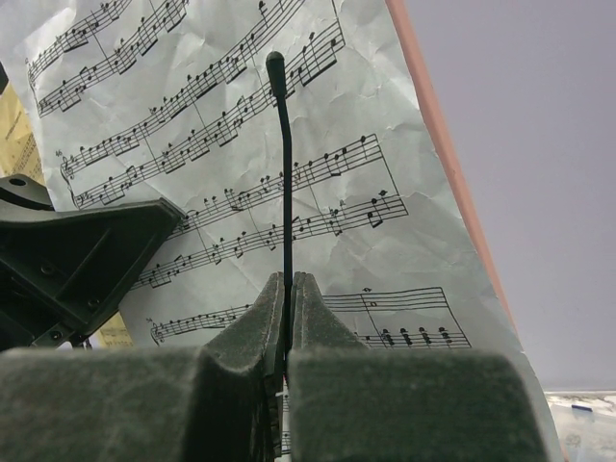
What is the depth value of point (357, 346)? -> Estimated at 7.8 centimeters.
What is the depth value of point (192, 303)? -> Estimated at 20.6 centimeters.
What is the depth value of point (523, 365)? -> Estimated at 13.3 centimeters.
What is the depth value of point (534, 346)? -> Estimated at 65.4 centimeters.
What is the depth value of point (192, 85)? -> Estimated at 16.5 centimeters.
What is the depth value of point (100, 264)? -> Estimated at 19.5 centimeters.
